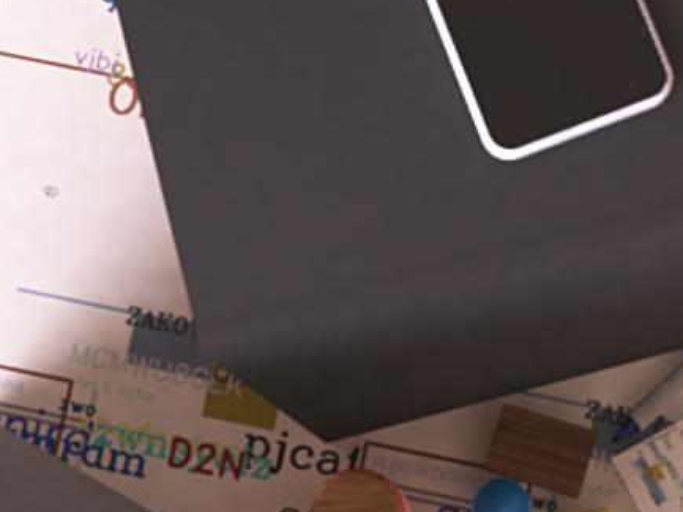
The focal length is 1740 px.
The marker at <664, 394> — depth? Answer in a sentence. The marker at <664, 394> sits about 46.2in away.
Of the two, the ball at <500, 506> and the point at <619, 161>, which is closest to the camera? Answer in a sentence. The point at <619, 161> is the nearer one.
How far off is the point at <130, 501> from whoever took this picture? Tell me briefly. About 46.5in from the camera.
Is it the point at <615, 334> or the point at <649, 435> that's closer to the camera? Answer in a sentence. The point at <615, 334> is closer.
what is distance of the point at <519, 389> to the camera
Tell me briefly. 46.3in.
